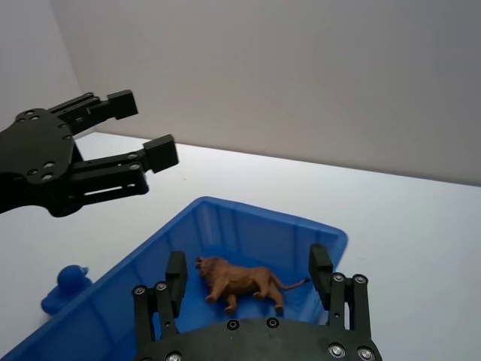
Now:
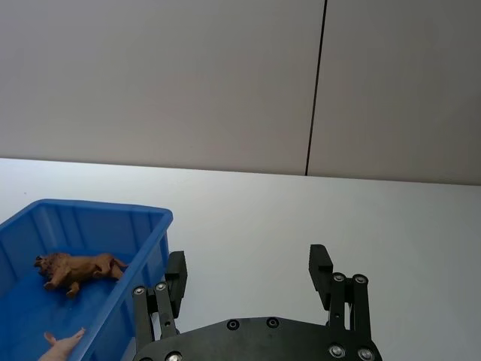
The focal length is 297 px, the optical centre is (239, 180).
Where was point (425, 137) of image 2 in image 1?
out of view
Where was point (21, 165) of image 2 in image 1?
[180, 150]
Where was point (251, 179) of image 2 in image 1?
[431, 189]
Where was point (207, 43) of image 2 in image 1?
[395, 12]
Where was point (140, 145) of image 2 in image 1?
[293, 137]
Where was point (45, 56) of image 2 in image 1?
[209, 43]
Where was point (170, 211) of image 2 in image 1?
[345, 235]
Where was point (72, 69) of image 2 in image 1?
[233, 56]
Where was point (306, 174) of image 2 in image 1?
out of view
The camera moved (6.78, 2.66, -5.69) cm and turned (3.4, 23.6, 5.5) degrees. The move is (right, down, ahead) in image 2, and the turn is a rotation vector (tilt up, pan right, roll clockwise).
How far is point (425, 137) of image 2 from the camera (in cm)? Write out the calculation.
Match in image 1: out of view, so can't triangulate
Depth by eye ≈ 53.7 cm
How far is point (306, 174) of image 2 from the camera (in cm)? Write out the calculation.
Match in image 1: out of view, so can't triangulate
Depth by eye ≈ 60.5 cm
